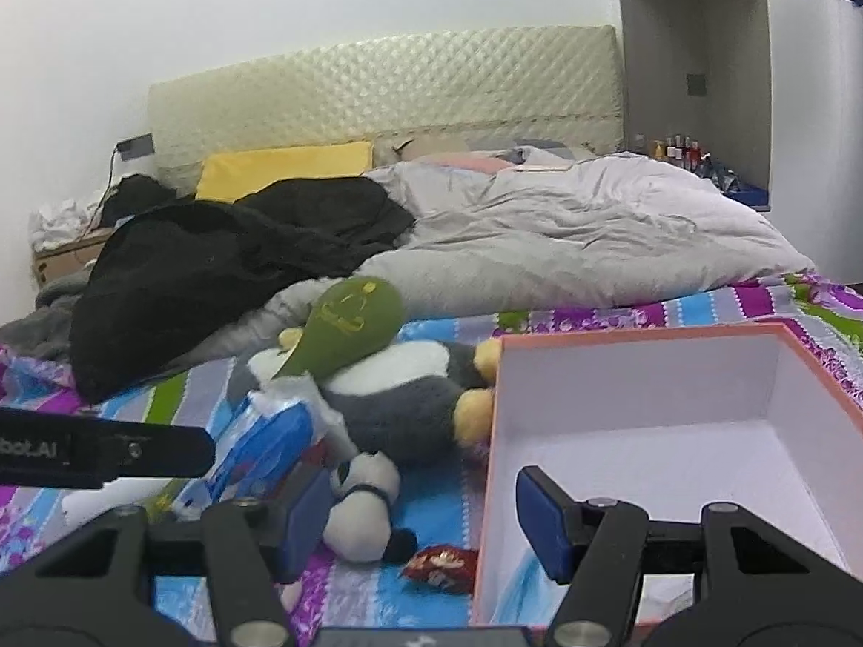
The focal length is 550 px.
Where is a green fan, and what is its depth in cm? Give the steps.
Location: (351, 326)
Edge pixels: (288, 358), (398, 293)
Size in the image = sqrt((398 - 288)**2 + (358 - 293)**2) = 128 px
True size ~ 13.3 cm
Distance from the camera = focal length * true size / size in the image = 550 * 13.3 / 128 = 57.1 cm
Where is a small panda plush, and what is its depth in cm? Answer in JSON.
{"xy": [366, 504], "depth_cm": 44.7}
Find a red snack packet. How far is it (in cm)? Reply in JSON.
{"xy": [440, 565], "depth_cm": 40.2}
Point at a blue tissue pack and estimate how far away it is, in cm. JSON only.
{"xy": [259, 452], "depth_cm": 45.1}
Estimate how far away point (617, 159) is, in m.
1.319
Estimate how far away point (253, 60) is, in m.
1.793
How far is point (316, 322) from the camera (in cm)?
56.3
